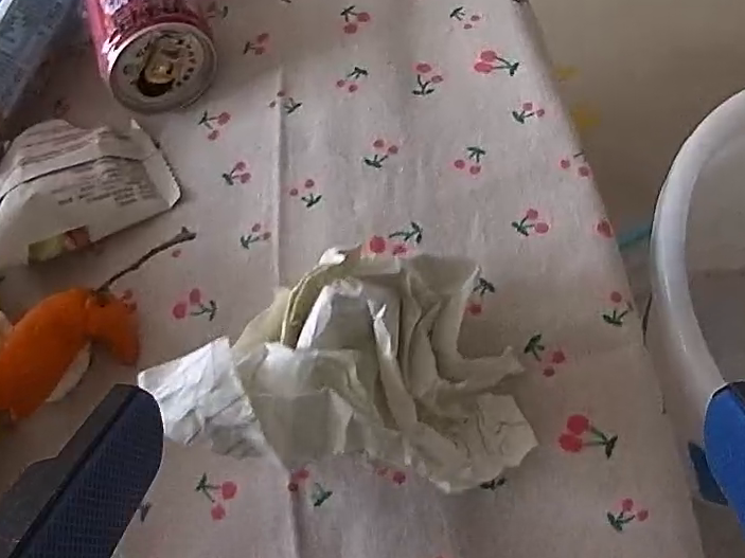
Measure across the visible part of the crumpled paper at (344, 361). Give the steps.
Physical span ≈ 5.4 cm
Opposite edges: (329, 454), (363, 253)
Span in pixels = √((363 − 329)² + (454 − 253)²) = 204 px
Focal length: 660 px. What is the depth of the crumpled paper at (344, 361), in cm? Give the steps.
Distance from the camera = focal length × physical span / span in pixels = 660 × 5.4 / 204 = 17.5 cm
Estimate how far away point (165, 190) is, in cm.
24.9
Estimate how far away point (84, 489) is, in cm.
7.7
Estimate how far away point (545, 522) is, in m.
0.18
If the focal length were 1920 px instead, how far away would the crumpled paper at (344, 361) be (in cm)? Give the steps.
Distance from the camera = focal length × physical span / span in pixels = 1920 × 5.4 / 204 = 50.8 cm
